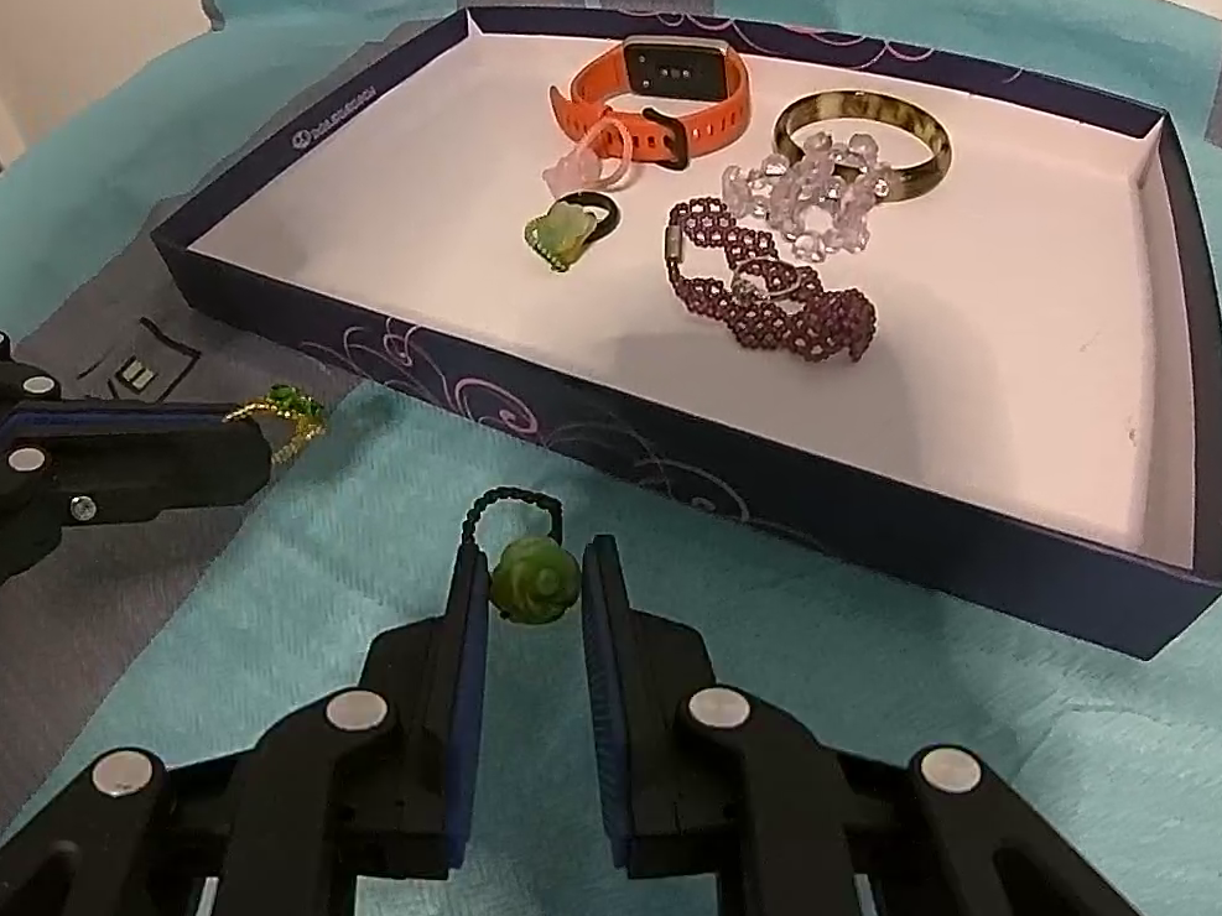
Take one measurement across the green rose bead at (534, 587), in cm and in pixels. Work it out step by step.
Actual size ≈ 1.5 cm
Opposite edges: (534, 536), (534, 623)
Size in the image = 623 − 536 = 87 px
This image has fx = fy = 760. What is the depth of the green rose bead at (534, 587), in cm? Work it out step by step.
Depth = focal length × actual size ÷ size in the image = 760 × 1.5 ÷ 87 = 13.1 cm
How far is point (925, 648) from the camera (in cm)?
12.5
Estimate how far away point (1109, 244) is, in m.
0.18
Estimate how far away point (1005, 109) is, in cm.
21.5
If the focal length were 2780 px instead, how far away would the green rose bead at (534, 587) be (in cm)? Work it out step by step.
Depth = focal length × actual size ÷ size in the image = 2780 × 1.5 ÷ 87 = 47.9 cm
